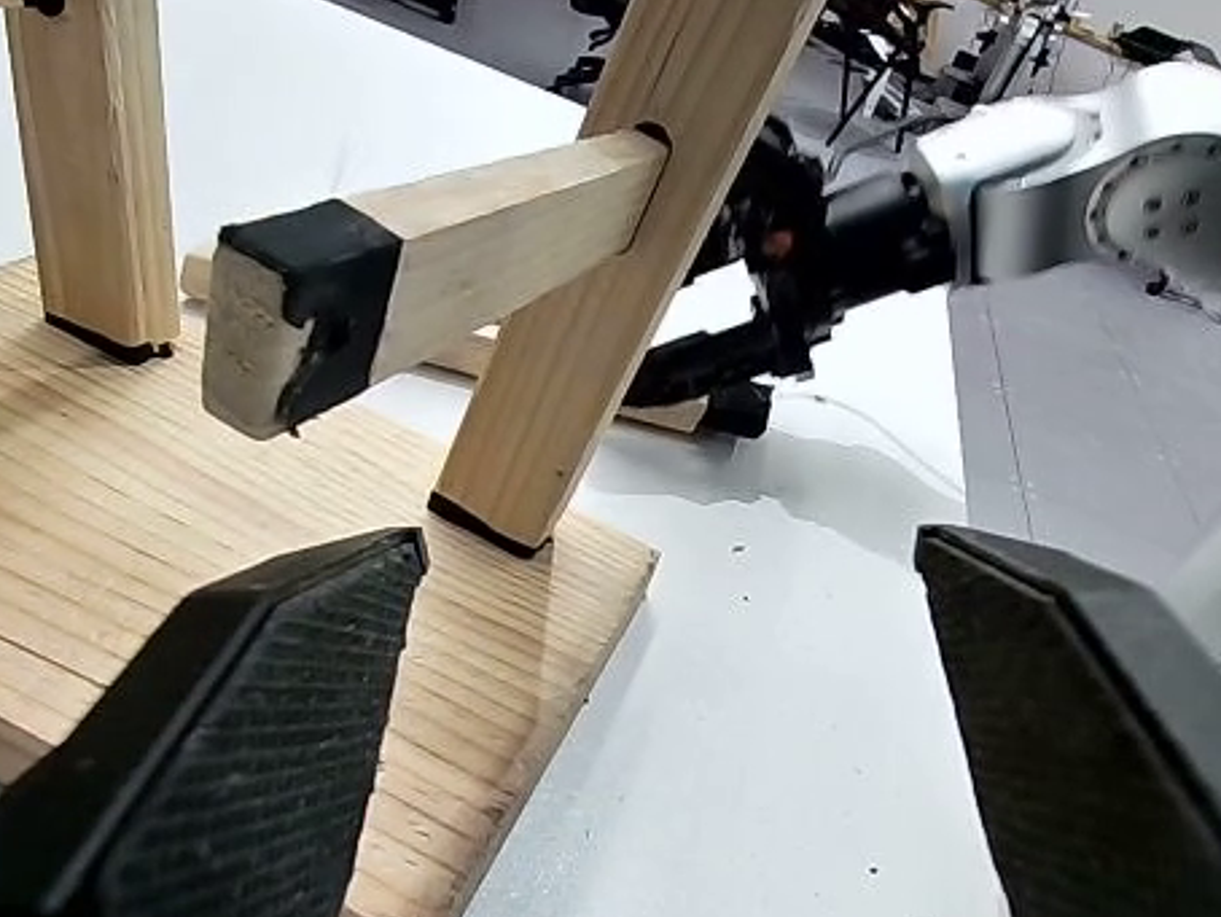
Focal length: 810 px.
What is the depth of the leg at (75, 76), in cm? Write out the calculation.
Actual size ≈ 4.1 cm
Edges: (13, 81), (161, 71)
Size in pixels = √((161 − 13)² + (81 − 71)²) = 148 px
Distance from the camera = focal length × actual size ÷ size in pixels = 810 × 4.1 ÷ 148 = 22.4 cm
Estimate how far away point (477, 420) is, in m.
0.241
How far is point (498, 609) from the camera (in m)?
0.237
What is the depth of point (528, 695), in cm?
21.8
